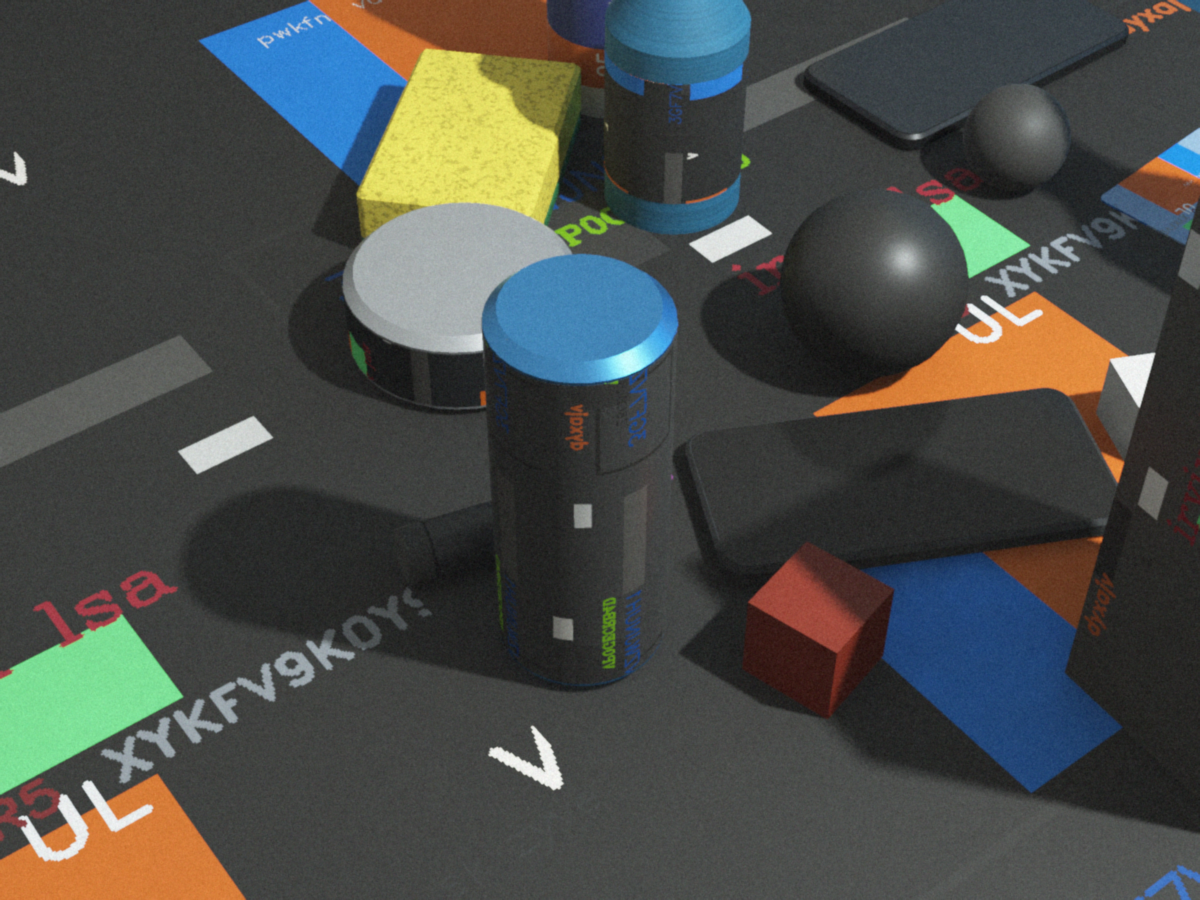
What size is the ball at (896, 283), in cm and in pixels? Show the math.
Real size: about 6.5 cm
Edge pixels: (780, 283), (968, 283)
Apparent size = 968 - 780 = 188 px
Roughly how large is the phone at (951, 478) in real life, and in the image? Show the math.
Real size: about 14.2 cm
Edge pixels: (700, 511), (1104, 459)
Apparent size = sqrt((1104 - 700)^2 + (511 - 459)^2) = 407 px
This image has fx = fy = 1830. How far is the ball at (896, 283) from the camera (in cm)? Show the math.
Distance = focal length * real size / apparent size = 1830 * 6.5 / 188 = 63.3 cm
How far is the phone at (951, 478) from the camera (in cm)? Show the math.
Distance = focal length * real size / apparent size = 1830 * 14.2 / 407 = 63.8 cm
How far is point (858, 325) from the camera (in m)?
0.63
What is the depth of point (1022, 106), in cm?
72.6
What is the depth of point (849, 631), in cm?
54.5
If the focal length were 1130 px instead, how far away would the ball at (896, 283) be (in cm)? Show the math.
Distance = focal length * real size / apparent size = 1130 * 6.5 / 188 = 39.1 cm
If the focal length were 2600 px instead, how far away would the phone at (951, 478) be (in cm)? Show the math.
Distance = focal length * real size / apparent size = 2600 * 14.2 / 407 = 90.7 cm
